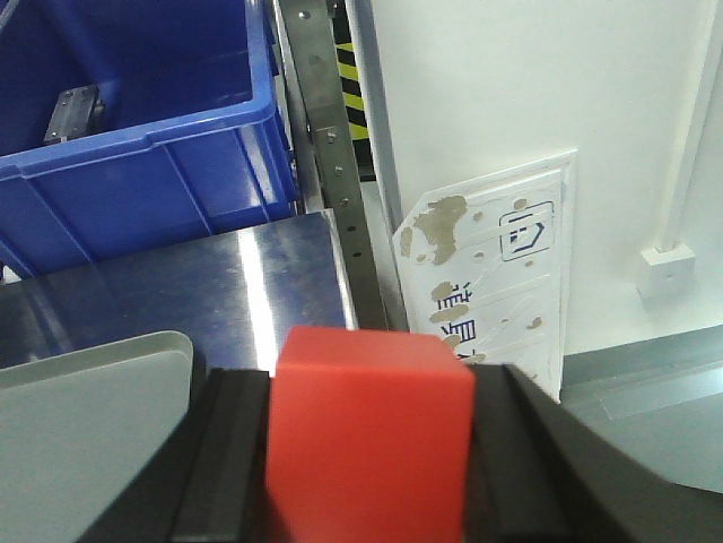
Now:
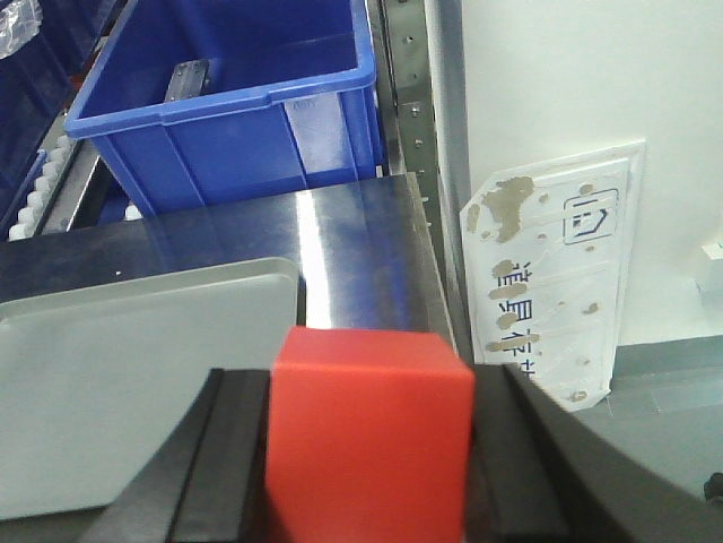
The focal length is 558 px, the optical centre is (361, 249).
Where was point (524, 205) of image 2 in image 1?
[458, 224]
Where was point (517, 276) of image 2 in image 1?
[458, 297]
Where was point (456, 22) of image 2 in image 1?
[370, 37]
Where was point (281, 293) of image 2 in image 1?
[176, 372]
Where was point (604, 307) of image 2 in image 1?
[548, 320]
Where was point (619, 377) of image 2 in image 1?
[568, 386]
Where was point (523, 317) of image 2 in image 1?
[467, 338]
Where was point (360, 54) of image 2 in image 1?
[256, 84]
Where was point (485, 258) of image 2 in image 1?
[422, 282]
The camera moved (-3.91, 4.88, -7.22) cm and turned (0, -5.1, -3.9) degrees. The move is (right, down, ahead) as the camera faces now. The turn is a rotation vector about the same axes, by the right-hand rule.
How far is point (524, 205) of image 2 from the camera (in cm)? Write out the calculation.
Same point in image 1: (458, 224)
Lens distortion: small
Without the rotation = (458, 224) rotated by (0, 5.1, 3.9) degrees = (512, 232)
Parallax in y = 232 - 205 = 27 px
Pixels from centre = 232 - 249 = -17 px
Depth = (focal length * move down - pixels from centre * move ahead) / parallax = (558 * 4.88 - (-17) * (-7.22)) / 27 = (2723.04 - 122.74) / 27 = 2600.3 / 27 = 96.3 cm
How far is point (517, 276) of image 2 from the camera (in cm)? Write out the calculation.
Same point in image 1: (458, 297)
Lens distortion: small
Without the rotation = (458, 297) rotated by (0, 5.1, 3.9) degrees = (506, 306)
Parallax in y = 306 - 276 = 30 px
Pixels from centre = 306 - 249 = 57 px
Depth = (focal length * move down - pixels from centre * move ahead) / parallax = (558 * 4.88 - 57 * (-7.22)) / 30 = (2723.04 - (-411.54)) / 30 = 3134.58 / 30 = 104.5 cm
